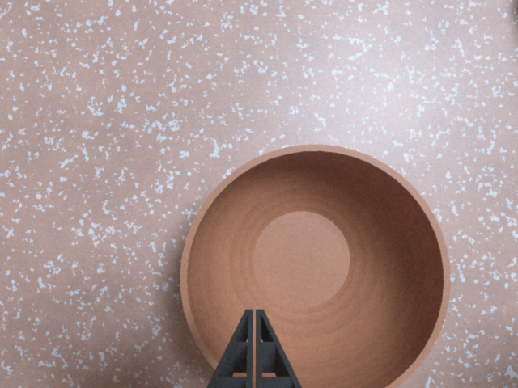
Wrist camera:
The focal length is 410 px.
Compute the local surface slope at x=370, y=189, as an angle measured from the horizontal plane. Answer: 68°
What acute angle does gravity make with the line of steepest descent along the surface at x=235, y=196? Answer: 20°
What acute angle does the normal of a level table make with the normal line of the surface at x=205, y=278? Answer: 69°
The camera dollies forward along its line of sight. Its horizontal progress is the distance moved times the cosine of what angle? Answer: 89°
